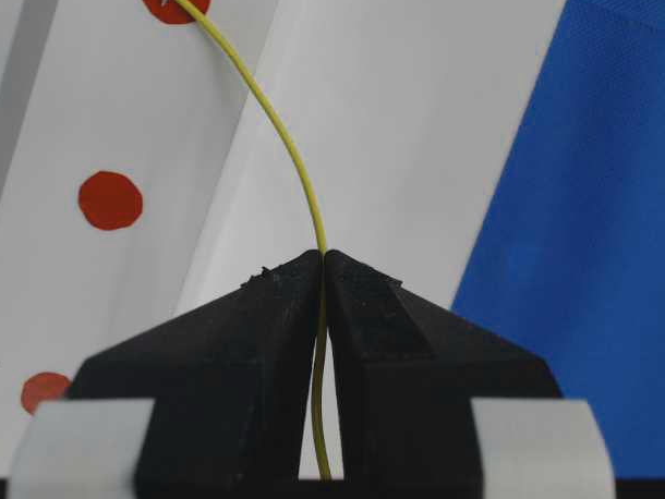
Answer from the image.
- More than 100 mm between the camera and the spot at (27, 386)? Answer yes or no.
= yes
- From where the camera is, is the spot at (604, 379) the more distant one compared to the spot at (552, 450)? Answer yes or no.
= yes
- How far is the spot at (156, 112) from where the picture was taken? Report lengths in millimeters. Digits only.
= 190
